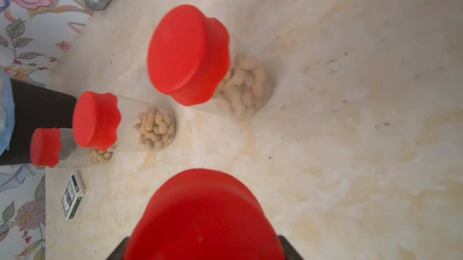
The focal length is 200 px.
[request] How long do you think the jar at <202, 68> is? (Unit: cm) Round it. Tell me briefly.
[reply] Estimated 13 centimeters.
